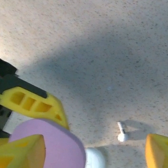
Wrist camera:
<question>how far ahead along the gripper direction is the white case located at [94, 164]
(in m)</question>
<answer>It's 0.126m.</answer>
